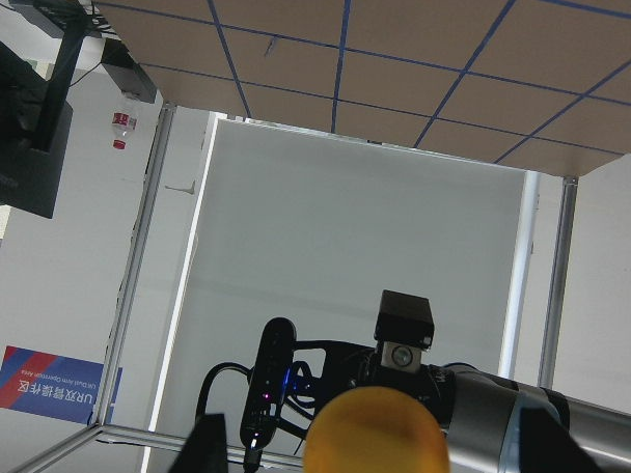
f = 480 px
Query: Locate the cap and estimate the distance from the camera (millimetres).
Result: 379,446, 136 mm
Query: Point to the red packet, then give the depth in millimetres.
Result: I can't answer that: there isn't a red packet in the photo.
